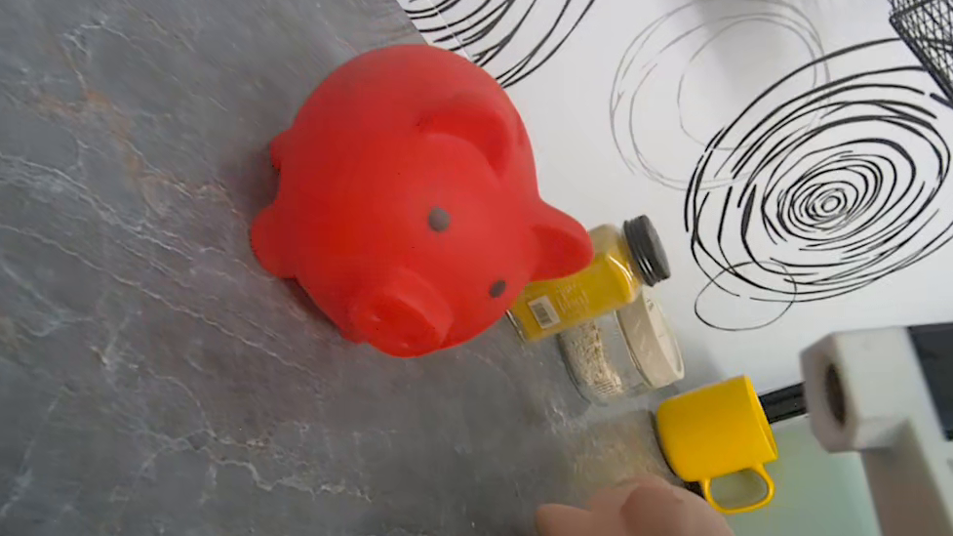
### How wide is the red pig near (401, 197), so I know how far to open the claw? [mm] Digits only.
100

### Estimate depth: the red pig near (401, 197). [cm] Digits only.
21.2

